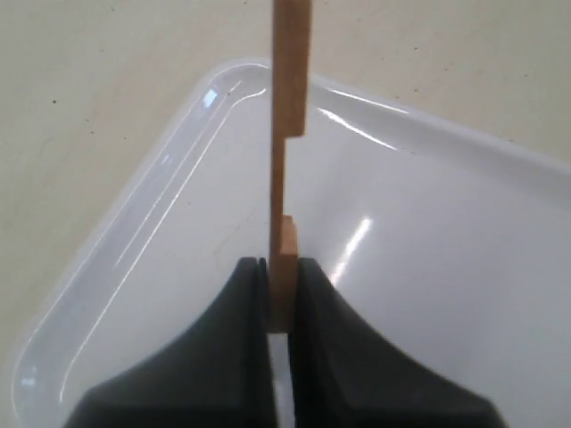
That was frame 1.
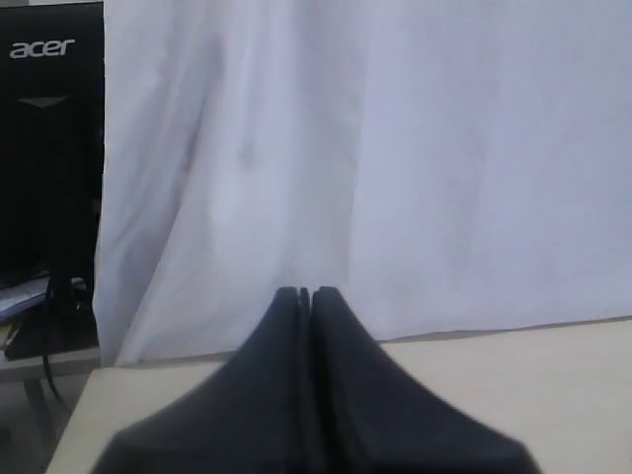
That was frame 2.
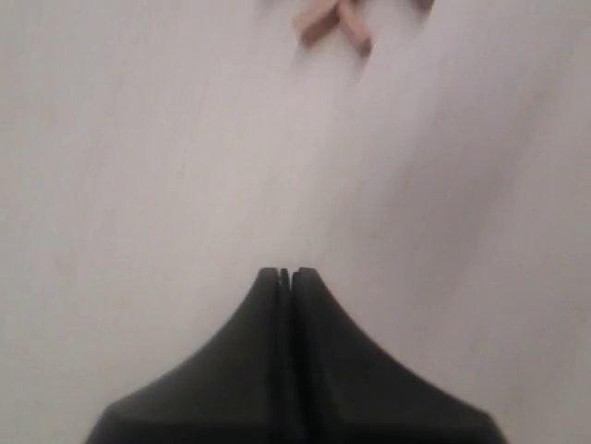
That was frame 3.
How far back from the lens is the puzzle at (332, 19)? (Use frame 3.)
208 millimetres
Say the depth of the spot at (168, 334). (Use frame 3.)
248 millimetres
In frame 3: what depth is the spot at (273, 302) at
94 millimetres
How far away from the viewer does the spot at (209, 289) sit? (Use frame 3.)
239 millimetres
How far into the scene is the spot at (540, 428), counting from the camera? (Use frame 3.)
212 millimetres
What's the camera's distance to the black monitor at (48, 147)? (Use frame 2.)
728 millimetres
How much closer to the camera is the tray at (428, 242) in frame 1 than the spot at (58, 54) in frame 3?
52 millimetres
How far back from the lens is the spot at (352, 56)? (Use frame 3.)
208 millimetres
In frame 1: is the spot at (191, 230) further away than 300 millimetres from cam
no
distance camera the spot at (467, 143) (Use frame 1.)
208 millimetres
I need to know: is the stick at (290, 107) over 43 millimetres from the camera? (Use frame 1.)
yes
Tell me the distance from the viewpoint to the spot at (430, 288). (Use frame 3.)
215 millimetres
